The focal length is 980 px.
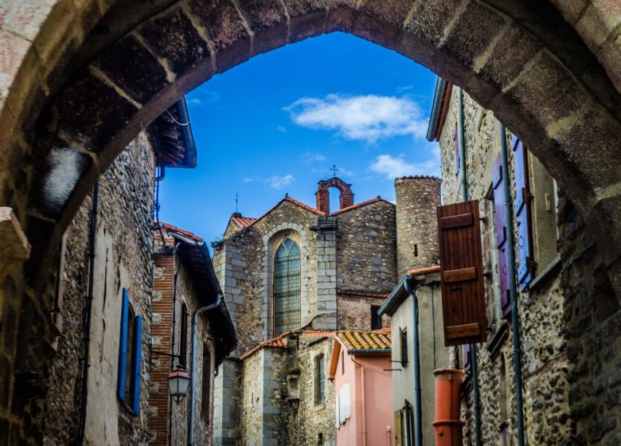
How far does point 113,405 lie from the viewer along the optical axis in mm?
10297

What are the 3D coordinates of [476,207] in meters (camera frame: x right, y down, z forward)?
(2.04, -0.19, 12.02)

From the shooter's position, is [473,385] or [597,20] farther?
[473,385]

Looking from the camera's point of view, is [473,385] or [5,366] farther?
[473,385]

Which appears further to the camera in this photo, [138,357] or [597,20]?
[138,357]

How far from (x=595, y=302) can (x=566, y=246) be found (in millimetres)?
726

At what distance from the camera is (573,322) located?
19.7 feet

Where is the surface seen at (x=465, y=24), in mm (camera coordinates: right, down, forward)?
(830, -1065, 5246)

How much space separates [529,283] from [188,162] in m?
5.86

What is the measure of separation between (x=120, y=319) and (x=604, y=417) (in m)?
6.52

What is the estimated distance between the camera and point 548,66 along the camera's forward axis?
5.14 meters

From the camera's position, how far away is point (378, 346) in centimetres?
2494

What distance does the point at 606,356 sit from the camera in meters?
5.32

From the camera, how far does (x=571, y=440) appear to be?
7.23m

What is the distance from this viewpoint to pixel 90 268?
30.3 feet

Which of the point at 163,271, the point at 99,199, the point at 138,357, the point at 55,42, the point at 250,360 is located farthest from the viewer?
the point at 250,360

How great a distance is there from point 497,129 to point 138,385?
5177 mm

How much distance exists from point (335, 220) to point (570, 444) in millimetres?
30327

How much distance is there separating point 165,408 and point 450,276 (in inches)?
176

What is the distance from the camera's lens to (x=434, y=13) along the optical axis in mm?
5270

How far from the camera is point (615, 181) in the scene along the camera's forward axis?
16.1 feet

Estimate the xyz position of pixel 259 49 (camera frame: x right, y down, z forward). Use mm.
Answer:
(-278, -951, 5375)

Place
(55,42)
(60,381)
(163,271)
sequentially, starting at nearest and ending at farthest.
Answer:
(55,42), (60,381), (163,271)
